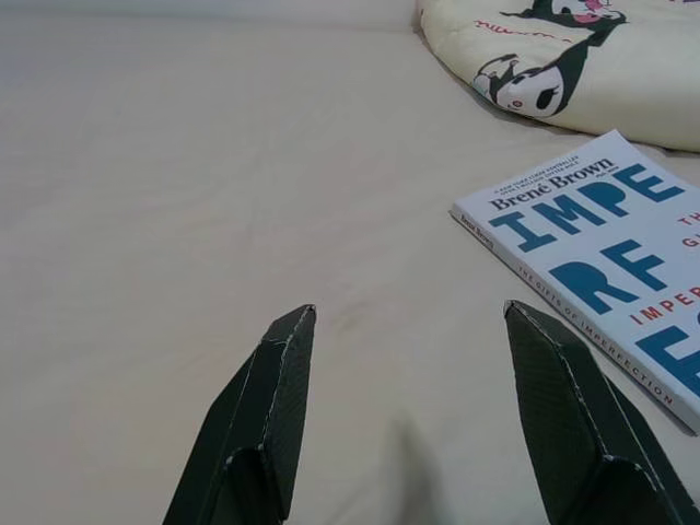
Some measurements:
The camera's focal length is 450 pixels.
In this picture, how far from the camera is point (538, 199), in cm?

30.9 cm

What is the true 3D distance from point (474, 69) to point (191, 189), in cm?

39.0 cm

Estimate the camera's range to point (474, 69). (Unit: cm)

54.1 cm

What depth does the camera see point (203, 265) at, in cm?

24.8 cm

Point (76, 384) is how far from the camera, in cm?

18.2 cm

